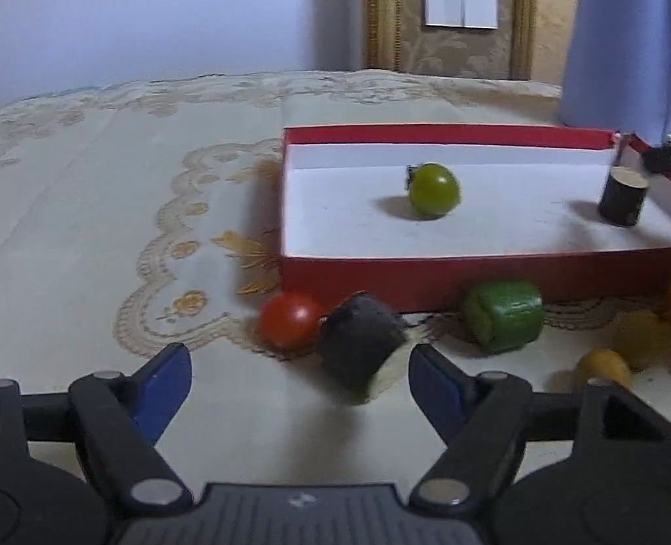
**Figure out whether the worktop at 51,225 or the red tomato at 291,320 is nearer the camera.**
the red tomato

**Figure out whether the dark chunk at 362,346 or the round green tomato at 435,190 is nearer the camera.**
the dark chunk

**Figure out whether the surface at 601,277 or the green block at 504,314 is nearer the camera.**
the green block at 504,314

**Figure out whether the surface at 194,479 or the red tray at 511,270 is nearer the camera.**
the surface at 194,479

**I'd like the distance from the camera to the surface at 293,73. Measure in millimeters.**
677 mm

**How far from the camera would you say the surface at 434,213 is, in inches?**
12.2 in

